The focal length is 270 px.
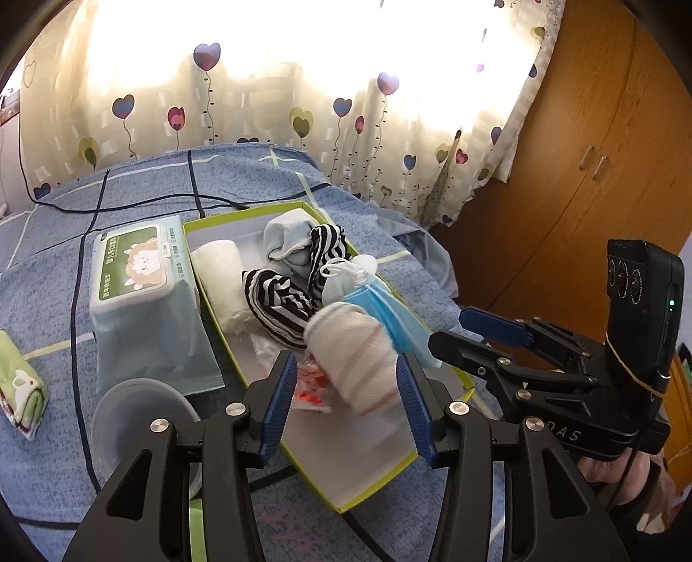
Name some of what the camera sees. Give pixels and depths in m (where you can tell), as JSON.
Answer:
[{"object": "grey sock", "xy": [283, 241], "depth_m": 0.247}, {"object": "wooden wardrobe", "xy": [583, 150]}, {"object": "white rolled towel", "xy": [225, 285], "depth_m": 0.205}, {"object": "black cable", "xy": [130, 207]}, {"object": "grey round lid", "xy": [143, 415], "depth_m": 0.099}, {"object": "blue face mask", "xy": [398, 320], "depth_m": 0.183}]

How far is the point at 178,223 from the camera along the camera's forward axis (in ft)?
0.667

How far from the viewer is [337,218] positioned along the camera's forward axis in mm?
362

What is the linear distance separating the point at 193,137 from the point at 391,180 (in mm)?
559

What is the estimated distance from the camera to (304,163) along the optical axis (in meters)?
0.469

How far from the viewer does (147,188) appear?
0.305 m

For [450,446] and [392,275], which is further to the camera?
[392,275]

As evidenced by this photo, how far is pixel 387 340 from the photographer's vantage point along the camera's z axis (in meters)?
0.156

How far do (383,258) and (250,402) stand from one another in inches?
10.94

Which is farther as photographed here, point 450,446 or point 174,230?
point 174,230

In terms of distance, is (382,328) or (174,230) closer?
(382,328)

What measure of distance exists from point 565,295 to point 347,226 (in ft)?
2.598

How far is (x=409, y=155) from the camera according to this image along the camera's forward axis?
2.188 feet

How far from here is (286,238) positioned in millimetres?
239

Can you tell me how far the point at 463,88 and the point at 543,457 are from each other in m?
0.869

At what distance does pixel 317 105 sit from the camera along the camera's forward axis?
1.549 feet

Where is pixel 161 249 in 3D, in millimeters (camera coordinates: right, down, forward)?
(-136, -30, 162)

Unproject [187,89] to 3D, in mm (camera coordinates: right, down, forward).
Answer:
(-300, -385, 332)
